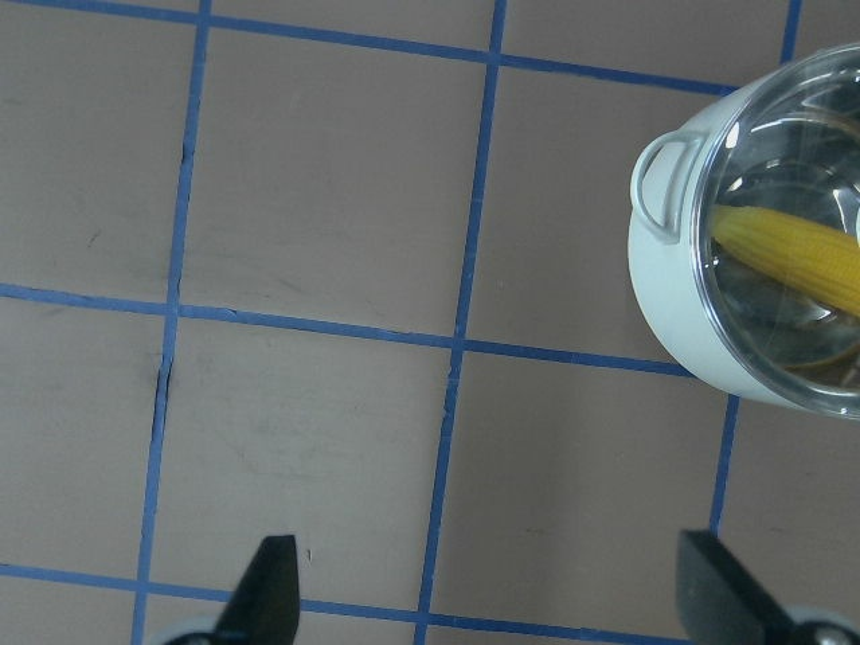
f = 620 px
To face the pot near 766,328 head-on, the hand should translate 9.6 inches to the right and 0.8 inches up.
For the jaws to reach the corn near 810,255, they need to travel 9.9 inches to the right, 3.0 inches up and 11.1 inches forward.
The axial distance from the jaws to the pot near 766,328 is 12.6 inches.
